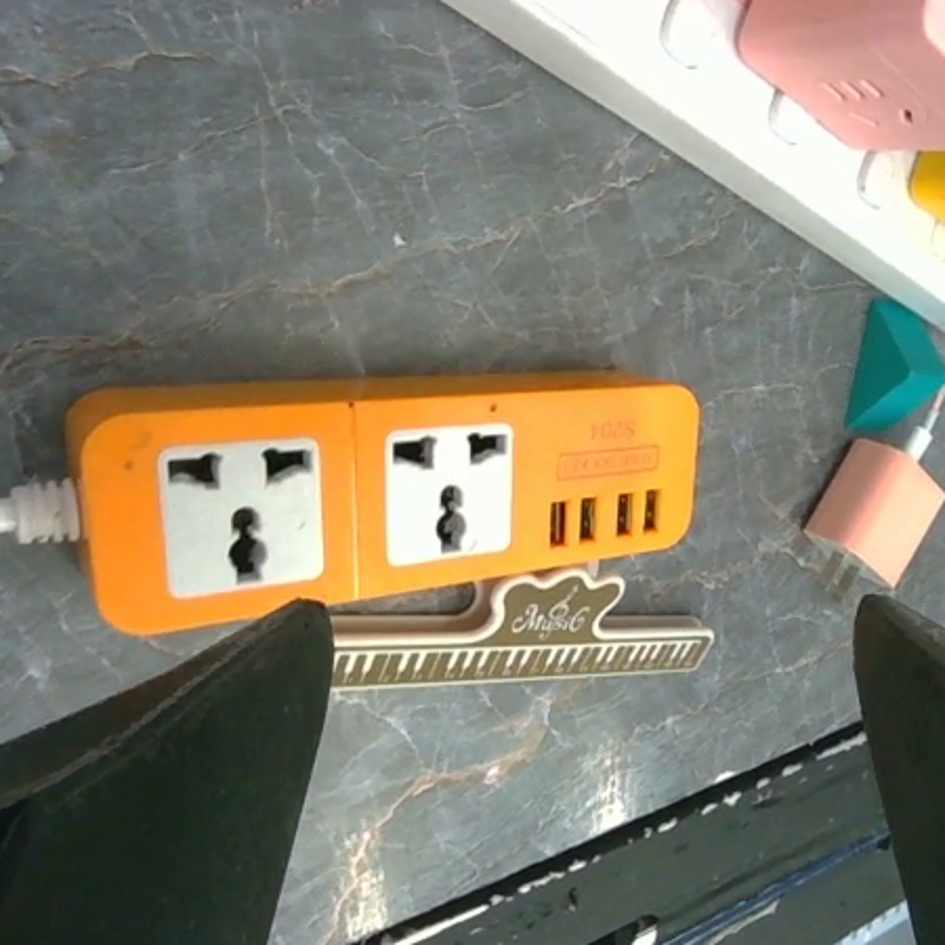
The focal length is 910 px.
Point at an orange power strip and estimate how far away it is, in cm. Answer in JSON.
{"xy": [353, 488], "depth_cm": 21.2}
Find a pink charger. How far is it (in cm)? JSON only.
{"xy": [916, 74], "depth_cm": 21.5}
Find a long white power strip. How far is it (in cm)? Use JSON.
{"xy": [639, 51], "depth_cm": 22.8}
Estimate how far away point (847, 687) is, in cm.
39.4
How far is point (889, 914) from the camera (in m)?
0.46
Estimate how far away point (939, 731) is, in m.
0.11
